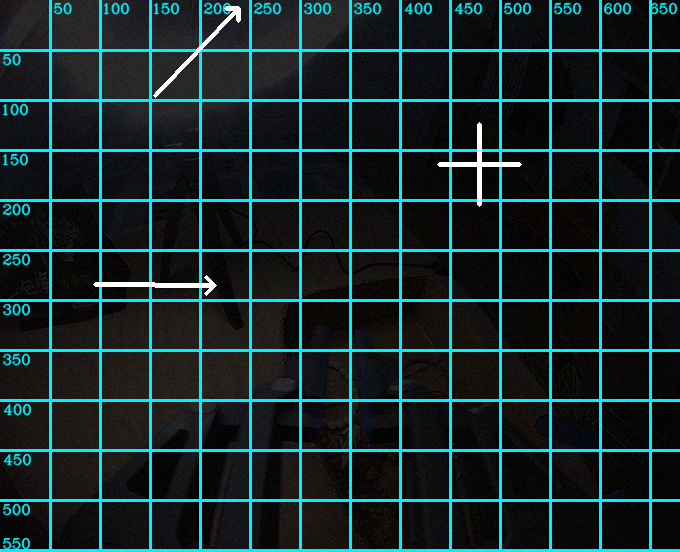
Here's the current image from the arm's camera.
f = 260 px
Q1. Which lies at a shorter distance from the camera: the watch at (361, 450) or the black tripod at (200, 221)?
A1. watch

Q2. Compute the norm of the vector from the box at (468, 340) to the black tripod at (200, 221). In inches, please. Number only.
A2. 11.3

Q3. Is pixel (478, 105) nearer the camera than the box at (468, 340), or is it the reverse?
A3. box at (468, 340)

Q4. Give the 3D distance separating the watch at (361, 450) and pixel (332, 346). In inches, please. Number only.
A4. 4.9

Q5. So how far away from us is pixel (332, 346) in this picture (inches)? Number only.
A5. 10.4

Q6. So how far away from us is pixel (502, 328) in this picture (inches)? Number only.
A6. 30.3

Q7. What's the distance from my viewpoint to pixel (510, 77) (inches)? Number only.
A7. 46.0

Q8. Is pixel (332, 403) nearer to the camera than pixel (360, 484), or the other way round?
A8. pixel (360, 484)

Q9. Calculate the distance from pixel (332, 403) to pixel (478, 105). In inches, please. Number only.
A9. 72.8

